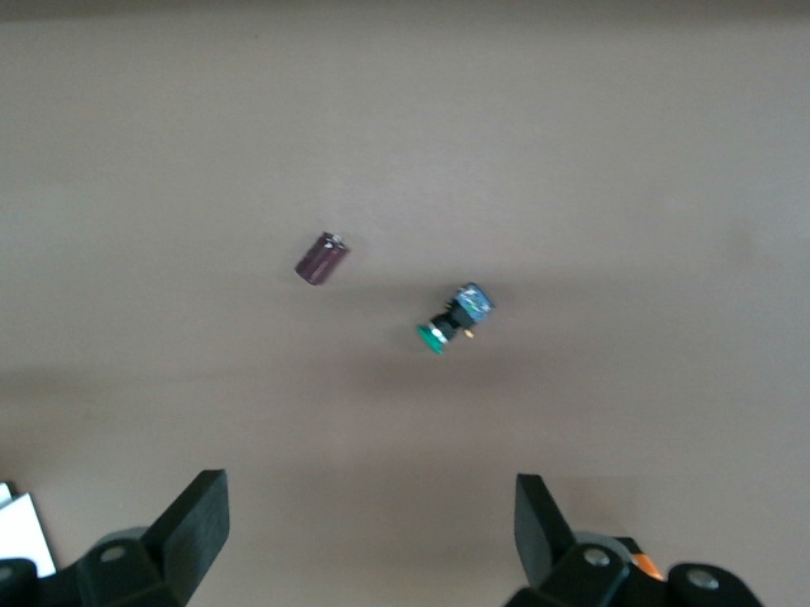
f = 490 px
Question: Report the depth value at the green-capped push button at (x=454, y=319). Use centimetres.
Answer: Approximately 50.3 cm

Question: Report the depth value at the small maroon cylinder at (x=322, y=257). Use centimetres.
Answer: Approximately 49.9 cm

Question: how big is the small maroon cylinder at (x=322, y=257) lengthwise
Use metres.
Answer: Approximately 0.056 m

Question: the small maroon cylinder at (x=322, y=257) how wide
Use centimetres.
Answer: Approximately 3.2 cm

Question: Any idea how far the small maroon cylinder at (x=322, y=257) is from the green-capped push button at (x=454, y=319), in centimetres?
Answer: Approximately 15.0 cm

